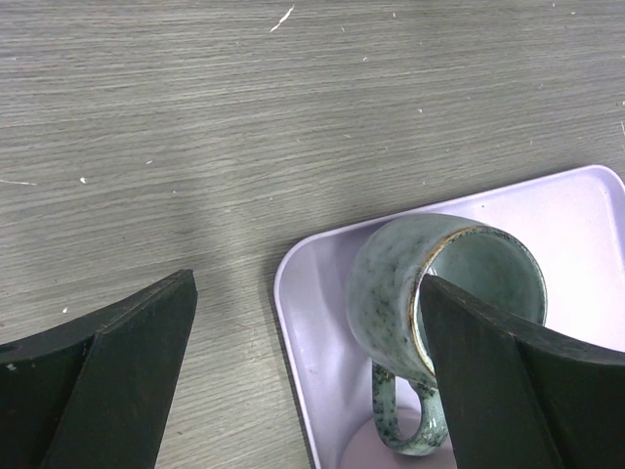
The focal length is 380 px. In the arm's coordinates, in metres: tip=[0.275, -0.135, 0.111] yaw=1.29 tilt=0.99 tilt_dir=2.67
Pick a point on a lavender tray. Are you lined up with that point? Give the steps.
Lavender tray: at (567, 215)
Going straight down, the gripper lands at: (263, 274)
Error right in the picture ≈ 0.248 m
Error up in the picture ≈ 0.050 m
Picture right, in the arm's axes = (cos(yaw), sin(yaw)) = (cos(1.29), sin(1.29)) = (0.277, 0.961)
Picture up, in the arm's axes = (-sin(yaw), cos(yaw)) = (-0.961, 0.277)
Move = error right * picture right + error up * picture up = 0.248 * (0.277, 0.961) + 0.050 * (-0.961, 0.277) = (0.021, 0.252) m
New position = tip + move = (0.275, -0.135) + (0.021, 0.252) = (0.296, 0.117) m
Length of the move = sqrt(0.021^2 + 0.252^2) = 0.253 m
Lined up (within 0.02 m)? 0.253 >= 0.02, so no
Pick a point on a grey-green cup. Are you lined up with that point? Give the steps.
Grey-green cup: at (476, 256)
Going straight down, the gripper lands at: (263, 274)
Error right in the picture ≈ 0.115 m
Error up in the picture ≈ 0.012 m
Picture right, in the arm's axes = (cos(yaw), sin(yaw)) = (cos(1.29), sin(1.29)) = (0.277, 0.961)
Picture up, in the arm's axes = (-sin(yaw), cos(yaw)) = (-0.961, 0.277)
Move = error right * picture right + error up * picture up = 0.115 * (0.277, 0.961) + 0.012 * (-0.961, 0.277) = (0.020, 0.114) m
New position = tip + move = (0.275, -0.135) + (0.020, 0.114) = (0.295, -0.021) m
Length of the move = sqrt(0.020^2 + 0.114^2) = 0.116 m
Lined up (within 0.02 m)? 0.116 >= 0.02, so no
